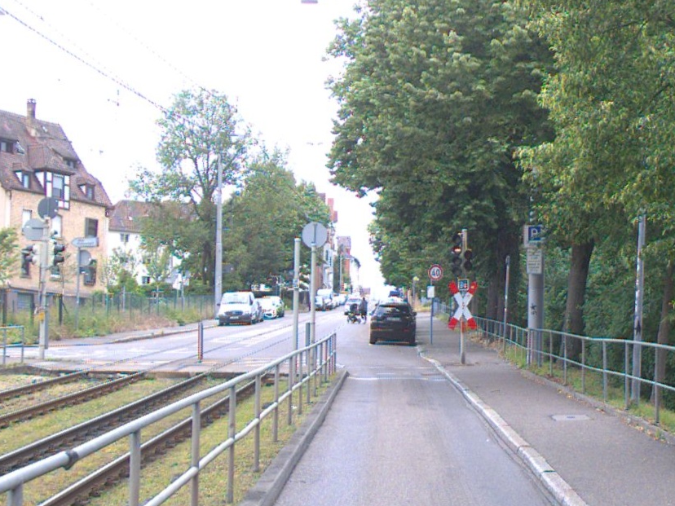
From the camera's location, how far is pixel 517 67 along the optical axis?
24.8 meters

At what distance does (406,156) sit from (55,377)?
34.3ft

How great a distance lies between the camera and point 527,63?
25037 mm

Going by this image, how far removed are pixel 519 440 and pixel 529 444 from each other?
1.71 ft

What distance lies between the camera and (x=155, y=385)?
30331mm

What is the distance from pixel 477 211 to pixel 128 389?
608 inches

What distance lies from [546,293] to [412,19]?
33.3 ft

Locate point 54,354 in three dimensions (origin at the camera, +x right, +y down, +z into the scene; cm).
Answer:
(-827, 282, 3916)

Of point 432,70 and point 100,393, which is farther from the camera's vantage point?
point 100,393

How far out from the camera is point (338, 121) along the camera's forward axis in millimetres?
48423

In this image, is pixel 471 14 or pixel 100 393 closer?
pixel 471 14

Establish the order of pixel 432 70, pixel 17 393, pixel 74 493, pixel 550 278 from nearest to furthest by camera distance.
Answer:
pixel 74 493 < pixel 432 70 < pixel 17 393 < pixel 550 278

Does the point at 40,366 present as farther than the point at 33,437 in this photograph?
Yes

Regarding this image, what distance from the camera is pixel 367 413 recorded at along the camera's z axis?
19437 millimetres

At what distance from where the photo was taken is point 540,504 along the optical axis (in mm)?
10839

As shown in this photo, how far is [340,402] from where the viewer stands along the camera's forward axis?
21.7 m

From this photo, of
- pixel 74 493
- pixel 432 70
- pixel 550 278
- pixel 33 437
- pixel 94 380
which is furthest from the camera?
pixel 550 278

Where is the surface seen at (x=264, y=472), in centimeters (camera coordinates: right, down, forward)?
(-67, 193, 1218)

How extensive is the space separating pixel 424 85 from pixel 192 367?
11353 millimetres

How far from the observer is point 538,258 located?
1321 inches

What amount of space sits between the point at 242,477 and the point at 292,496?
864 mm

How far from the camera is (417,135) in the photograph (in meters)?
27.7

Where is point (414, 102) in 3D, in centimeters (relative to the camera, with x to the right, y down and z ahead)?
(153, -282, 2595)
